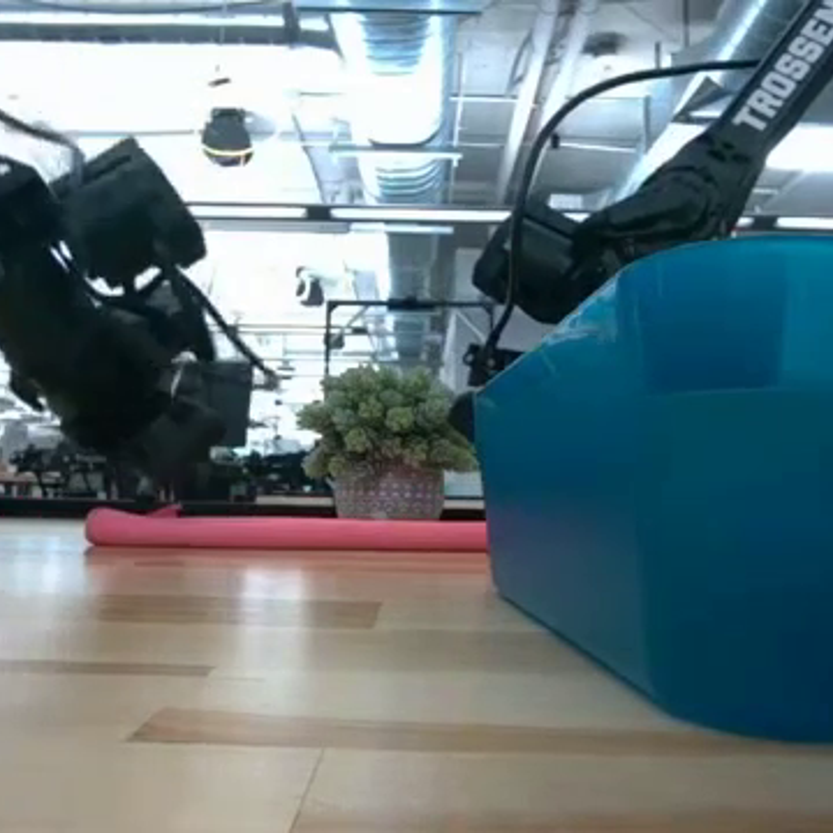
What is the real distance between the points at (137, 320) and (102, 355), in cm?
3.7
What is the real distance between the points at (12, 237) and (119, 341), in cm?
8.0
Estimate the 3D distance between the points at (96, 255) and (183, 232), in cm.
5.0
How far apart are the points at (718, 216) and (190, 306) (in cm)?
33.7
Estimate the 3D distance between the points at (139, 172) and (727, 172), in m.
0.348
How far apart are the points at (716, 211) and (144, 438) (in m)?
0.371
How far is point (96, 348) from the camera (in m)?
0.443
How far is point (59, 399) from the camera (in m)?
0.449
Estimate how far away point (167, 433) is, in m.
0.437
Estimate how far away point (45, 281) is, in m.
0.407
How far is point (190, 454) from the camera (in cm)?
43.9
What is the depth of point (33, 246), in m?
0.402
